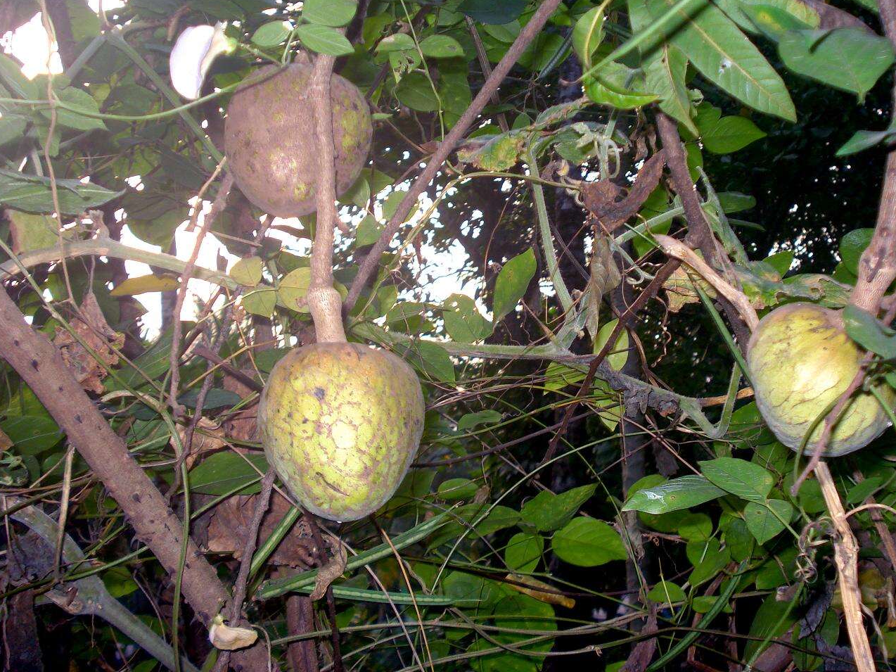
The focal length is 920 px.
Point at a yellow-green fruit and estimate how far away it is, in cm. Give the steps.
Pixel: (340, 427)
Edges: (340, 343), (342, 520)
Size in pixels = √((342 − 340)² + (520 − 343)²) = 177 px
Real size ≈ 9.1 cm
Distance = focal length × real size / size in pixels = 920 × 9.1 / 177 = 47.3 cm
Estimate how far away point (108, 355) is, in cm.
68.8
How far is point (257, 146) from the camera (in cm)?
57.1
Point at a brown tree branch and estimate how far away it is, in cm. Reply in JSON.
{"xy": [464, 123], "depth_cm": 57.1}
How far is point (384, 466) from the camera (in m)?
0.475
